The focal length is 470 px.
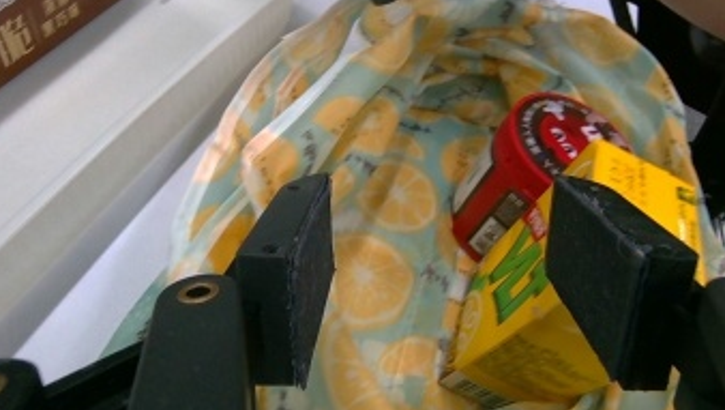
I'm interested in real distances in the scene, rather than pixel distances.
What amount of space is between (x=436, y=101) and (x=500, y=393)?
0.180m

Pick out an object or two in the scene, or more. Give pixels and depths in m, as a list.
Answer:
- carton [541, 301]: 0.145 m
- can [524, 168]: 0.194 m

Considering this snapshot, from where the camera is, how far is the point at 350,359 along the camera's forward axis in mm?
135

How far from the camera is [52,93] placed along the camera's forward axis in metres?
0.241

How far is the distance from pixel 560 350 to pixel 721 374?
0.094 m

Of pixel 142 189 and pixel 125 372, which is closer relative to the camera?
pixel 125 372

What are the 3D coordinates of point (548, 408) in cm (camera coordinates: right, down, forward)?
(6.6, 7.2, 15.9)

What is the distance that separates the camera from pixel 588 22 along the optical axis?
255 millimetres

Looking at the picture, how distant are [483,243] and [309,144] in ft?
0.330

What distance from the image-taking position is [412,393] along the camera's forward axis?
198mm

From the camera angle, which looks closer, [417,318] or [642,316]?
[642,316]

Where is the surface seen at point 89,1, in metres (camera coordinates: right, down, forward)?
(-0.147, -0.110, 0.261)

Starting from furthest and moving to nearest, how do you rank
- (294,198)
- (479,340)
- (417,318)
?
(417,318) > (479,340) > (294,198)

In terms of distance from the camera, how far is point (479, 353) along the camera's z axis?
0.566 feet

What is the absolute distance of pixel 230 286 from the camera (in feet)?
0.233

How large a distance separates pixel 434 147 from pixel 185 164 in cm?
14.0

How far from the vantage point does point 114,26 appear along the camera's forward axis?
0.901 feet

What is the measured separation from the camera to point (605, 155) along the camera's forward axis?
15.2 cm
